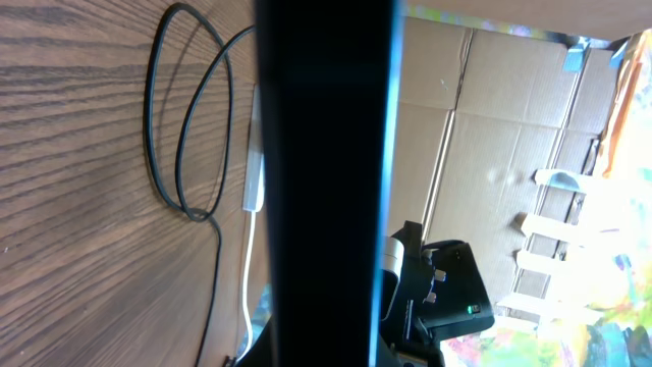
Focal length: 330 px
[request] Along the camera's viewing axis, how much farther is point (586, 336) than point (199, 140)? [centimeters] Reply in plain English.
[reply] That's about 70.4 centimetres.
[request] Please report the distance between the lens and point (258, 238). [centimeters] Reply in plain English.
[reply] 68.7 centimetres or so.
[request] Looking at this photo, is point (551, 310) or point (231, 321) farther from where the picture was taken? Reply in plain English.
[reply] The more distant is point (551, 310).
[request] how far away is point (434, 157) from the camera in this shot
[centimeters] Reply in plain English.
[reply] Around 92.6 centimetres.
[request] Let me know the depth of point (136, 301). [centimeters] Reply in plain English.
[reply] Somewhere near 25.7 centimetres.
